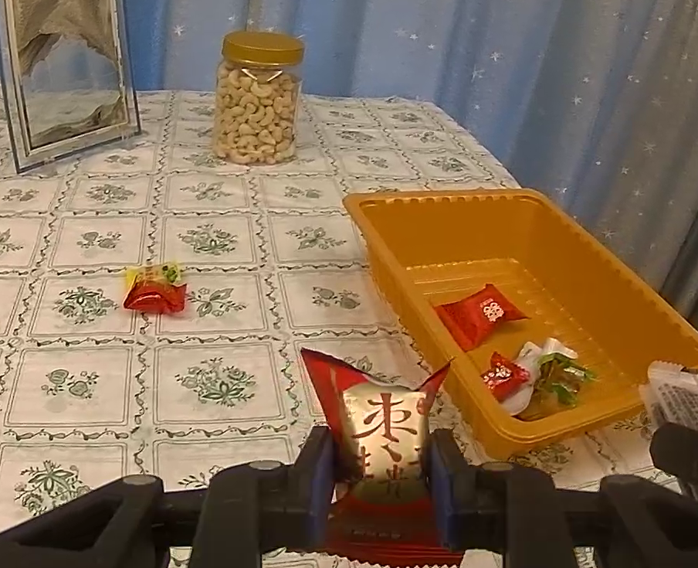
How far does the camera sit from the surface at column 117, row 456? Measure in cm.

31.3 cm

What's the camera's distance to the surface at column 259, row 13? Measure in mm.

827 mm

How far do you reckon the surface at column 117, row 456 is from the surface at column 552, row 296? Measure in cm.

39.3 cm

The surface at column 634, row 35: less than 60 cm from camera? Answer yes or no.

no

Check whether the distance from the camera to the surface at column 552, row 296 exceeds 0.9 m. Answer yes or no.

no

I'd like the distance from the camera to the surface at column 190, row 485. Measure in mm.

306 mm

